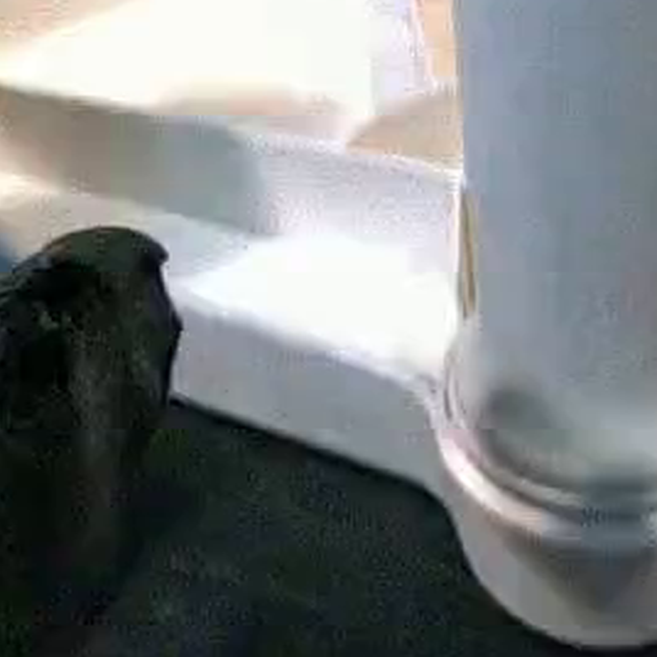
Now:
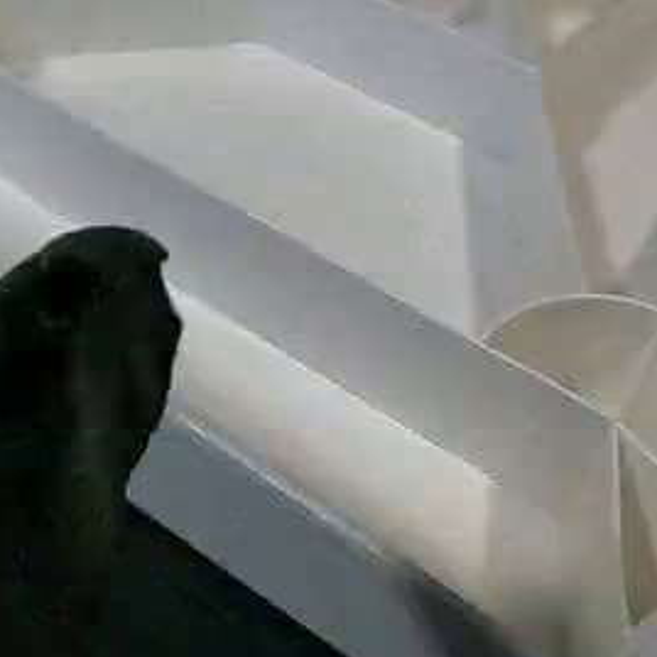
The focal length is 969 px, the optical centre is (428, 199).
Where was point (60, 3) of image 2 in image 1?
out of view
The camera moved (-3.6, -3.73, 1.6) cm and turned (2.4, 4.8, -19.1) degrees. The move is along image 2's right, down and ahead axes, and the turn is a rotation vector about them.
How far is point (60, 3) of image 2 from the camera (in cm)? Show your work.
In image 1: out of view, so can't triangulate
Depth by eye: about 30.3 cm
